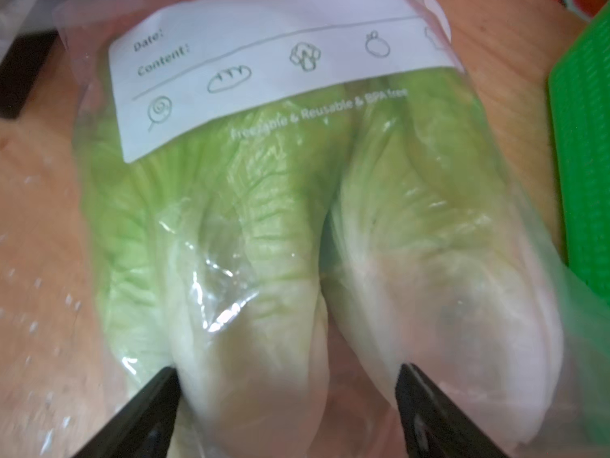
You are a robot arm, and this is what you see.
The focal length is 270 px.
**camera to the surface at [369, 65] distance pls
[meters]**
around 0.105m

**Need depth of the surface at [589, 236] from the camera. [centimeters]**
around 19.5cm

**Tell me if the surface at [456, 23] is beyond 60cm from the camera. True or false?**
false

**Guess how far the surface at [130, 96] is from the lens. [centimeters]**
around 9.7cm

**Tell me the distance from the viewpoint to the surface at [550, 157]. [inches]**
around 9.7in

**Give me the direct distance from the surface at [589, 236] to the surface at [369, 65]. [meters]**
around 0.200m

